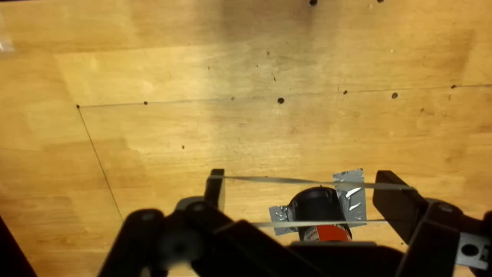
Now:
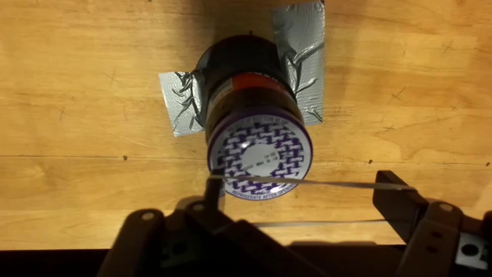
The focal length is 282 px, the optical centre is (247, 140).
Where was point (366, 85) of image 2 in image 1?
hidden
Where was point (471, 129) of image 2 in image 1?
hidden
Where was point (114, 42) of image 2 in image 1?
[246, 195]
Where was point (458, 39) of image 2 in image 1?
[451, 178]
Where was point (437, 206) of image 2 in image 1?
on the gripper
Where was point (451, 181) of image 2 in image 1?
hidden
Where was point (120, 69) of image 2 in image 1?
[248, 206]
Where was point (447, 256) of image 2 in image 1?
on the gripper
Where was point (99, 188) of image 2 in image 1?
hidden
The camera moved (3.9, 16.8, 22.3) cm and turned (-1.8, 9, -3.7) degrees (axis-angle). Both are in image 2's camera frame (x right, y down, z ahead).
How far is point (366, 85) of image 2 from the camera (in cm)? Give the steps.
Match in image 1: hidden, so can't triangulate
Depth ≈ 30.0 cm
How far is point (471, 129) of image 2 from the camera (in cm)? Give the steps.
Match in image 1: hidden, so can't triangulate
Depth ≈ 33.8 cm
